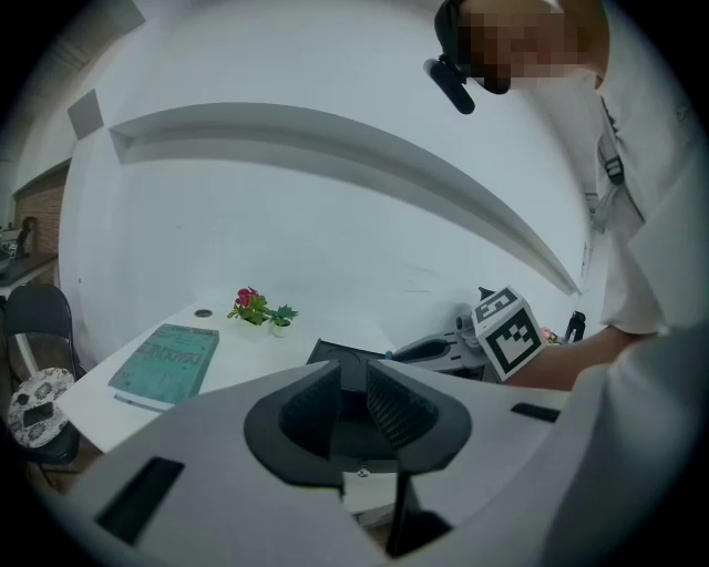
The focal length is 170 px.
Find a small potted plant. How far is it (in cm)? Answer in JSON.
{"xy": [281, 318], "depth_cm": 49.9}
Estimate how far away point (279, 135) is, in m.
0.478
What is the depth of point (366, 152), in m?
0.551
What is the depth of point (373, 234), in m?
0.641
